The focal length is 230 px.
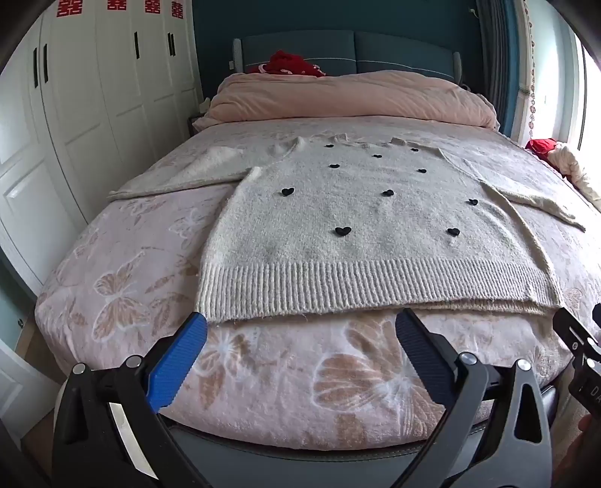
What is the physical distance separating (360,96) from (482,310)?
1.014m

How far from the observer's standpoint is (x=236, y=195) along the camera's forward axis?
349mm

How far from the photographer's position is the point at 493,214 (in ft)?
0.931

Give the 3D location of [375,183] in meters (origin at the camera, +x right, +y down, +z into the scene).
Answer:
(0.130, -0.105, 0.371)

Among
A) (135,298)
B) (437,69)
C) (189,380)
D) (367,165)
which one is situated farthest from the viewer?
(437,69)

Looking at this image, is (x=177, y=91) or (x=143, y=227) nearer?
(x=143, y=227)

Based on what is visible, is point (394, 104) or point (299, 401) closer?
point (299, 401)

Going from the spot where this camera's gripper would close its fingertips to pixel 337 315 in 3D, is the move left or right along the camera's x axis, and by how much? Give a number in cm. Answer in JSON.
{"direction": "right", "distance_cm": 3.5}

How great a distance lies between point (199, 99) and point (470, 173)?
2.207 metres

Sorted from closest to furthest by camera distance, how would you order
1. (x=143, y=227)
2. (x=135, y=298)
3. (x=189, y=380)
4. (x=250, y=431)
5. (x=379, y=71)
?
(x=250, y=431)
(x=189, y=380)
(x=135, y=298)
(x=143, y=227)
(x=379, y=71)

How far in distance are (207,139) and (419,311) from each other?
2.708 ft

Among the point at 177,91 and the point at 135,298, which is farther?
the point at 177,91

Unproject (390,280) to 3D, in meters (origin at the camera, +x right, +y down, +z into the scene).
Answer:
(0.089, 0.035, 0.211)

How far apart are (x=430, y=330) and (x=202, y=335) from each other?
0.189m

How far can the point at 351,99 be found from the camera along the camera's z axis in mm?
867

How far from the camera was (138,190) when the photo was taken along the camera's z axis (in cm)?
43.4

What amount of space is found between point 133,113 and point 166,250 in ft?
4.434

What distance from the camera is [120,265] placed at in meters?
0.262

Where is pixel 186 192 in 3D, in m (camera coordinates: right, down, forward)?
(-0.223, -0.103, 0.411)

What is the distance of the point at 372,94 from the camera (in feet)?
2.861

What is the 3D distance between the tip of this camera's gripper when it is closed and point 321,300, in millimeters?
74

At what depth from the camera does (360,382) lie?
0.154 m

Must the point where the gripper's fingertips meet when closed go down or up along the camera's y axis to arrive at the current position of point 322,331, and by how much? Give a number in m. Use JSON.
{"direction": "down", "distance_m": 0.040}

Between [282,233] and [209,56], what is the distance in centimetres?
217.6

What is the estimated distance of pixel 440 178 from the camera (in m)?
0.387

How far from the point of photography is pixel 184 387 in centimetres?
15.5

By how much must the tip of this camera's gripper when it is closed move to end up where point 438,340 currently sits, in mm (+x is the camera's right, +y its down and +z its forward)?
(51, 0, -62)
